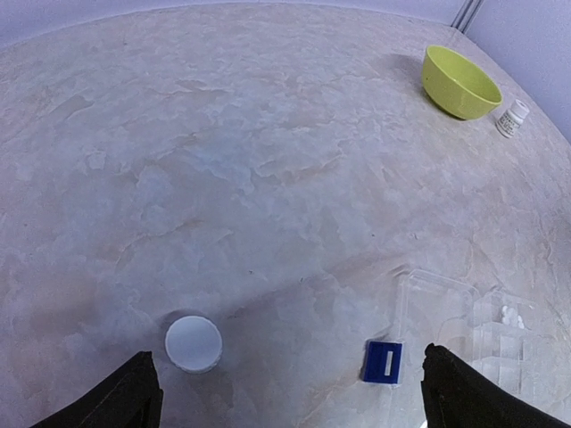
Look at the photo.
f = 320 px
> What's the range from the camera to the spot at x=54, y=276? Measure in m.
0.152m.
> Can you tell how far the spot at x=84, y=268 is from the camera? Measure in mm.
160mm.
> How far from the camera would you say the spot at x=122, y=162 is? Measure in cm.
20.4cm.
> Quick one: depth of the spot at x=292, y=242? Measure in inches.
7.9in.
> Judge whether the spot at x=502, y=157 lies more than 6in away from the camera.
Yep.
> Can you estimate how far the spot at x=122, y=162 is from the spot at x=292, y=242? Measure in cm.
13.4cm.
